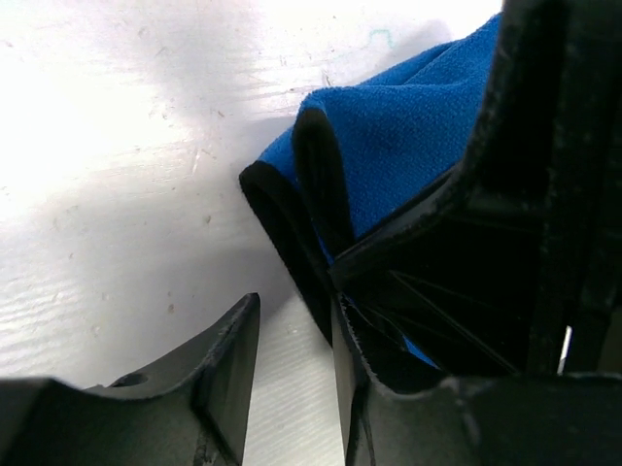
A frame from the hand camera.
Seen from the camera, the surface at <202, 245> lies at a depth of 14.6cm.
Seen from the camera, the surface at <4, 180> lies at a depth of 11.5cm.
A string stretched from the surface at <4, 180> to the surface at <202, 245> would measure 6.4cm.
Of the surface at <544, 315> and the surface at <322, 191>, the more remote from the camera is the surface at <322, 191>.
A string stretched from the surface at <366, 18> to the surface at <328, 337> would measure 14.5cm.
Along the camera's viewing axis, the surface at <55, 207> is 12.2cm out.
